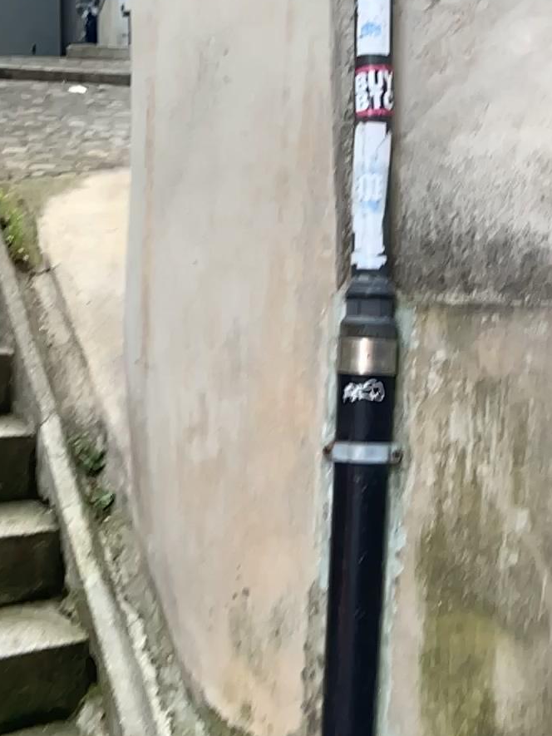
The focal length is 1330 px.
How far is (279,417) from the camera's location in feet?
8.84

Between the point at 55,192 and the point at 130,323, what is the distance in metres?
1.99

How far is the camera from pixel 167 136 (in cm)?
285

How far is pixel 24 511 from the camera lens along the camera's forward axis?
331cm

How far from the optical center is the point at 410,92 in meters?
2.68

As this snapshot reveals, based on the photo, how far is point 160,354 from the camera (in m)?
2.86

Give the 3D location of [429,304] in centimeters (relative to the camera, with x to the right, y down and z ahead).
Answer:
(30, -12, 263)

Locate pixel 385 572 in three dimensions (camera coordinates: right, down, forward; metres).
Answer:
(0.22, 0.40, 2.59)

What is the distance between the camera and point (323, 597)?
8.47 feet

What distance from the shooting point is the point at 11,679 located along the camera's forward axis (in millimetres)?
2885

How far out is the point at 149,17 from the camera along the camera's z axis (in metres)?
2.88

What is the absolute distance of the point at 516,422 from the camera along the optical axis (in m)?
2.56

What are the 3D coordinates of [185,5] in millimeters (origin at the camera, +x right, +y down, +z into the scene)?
(-186, -754, 2828)
